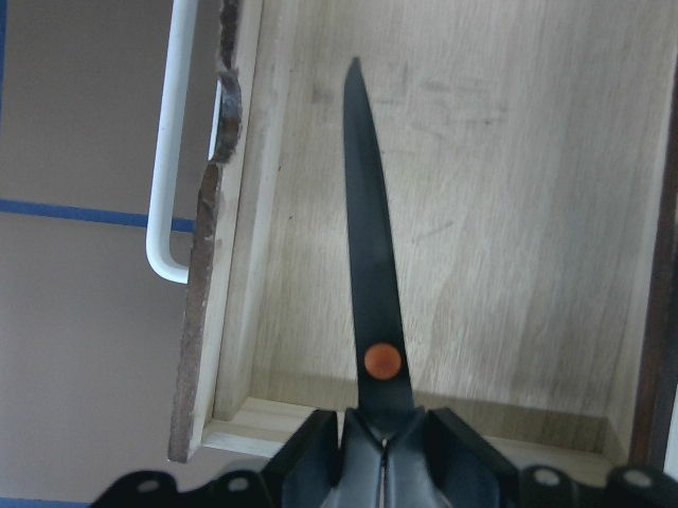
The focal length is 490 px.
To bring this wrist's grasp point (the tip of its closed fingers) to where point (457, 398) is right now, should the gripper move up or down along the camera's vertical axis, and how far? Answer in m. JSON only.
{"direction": "down", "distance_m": 0.027}

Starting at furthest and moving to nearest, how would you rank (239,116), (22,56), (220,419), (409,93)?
(22,56) > (409,93) > (220,419) > (239,116)

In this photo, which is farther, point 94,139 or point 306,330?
point 94,139

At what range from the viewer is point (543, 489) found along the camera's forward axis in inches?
4.13

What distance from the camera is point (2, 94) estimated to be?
0.373 m

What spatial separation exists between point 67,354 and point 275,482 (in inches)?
13.85

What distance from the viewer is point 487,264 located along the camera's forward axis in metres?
0.282

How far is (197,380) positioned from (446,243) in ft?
0.502

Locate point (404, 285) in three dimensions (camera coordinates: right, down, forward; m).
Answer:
(0.035, 0.019, 0.285)

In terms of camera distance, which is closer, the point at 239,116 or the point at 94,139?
the point at 239,116

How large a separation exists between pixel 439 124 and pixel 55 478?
0.408 meters

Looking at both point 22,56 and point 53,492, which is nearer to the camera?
point 22,56

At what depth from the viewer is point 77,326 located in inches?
15.39

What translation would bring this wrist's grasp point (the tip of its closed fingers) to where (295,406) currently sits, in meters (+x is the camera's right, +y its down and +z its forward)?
(-0.041, 0.032, 0.129)

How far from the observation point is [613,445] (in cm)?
27.9

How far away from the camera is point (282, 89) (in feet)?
0.888

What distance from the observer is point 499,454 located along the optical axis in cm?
12.1

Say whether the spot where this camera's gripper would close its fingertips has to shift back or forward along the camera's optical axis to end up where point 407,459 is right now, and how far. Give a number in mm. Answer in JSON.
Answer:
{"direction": "back", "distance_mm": 22}

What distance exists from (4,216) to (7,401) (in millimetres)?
149

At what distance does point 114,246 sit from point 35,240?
0.061 metres

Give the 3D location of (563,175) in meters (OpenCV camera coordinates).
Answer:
(0.124, -0.044, 0.277)

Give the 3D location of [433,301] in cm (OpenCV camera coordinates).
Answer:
(5.2, 2.8, 28.5)

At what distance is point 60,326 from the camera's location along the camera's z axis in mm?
390

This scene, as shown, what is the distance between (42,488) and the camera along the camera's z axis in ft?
1.313

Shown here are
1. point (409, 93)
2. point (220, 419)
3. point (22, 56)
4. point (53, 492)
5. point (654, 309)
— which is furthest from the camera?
point (53, 492)

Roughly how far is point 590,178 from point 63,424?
1.403 ft

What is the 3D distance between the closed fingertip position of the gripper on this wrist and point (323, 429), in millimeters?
30
